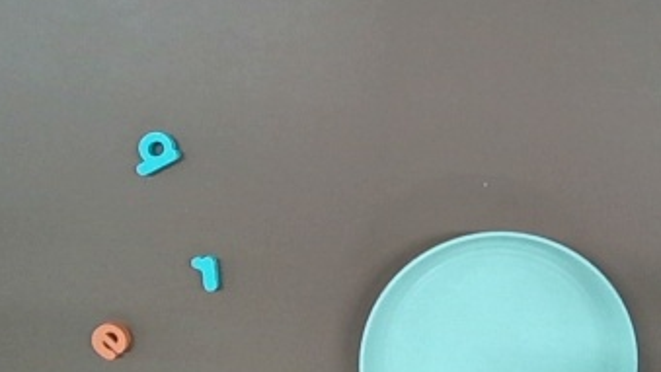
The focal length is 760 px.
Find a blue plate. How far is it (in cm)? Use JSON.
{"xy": [498, 345], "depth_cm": 55.6}
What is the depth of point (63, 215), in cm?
54.5
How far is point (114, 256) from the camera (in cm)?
55.0
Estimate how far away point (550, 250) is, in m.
0.532
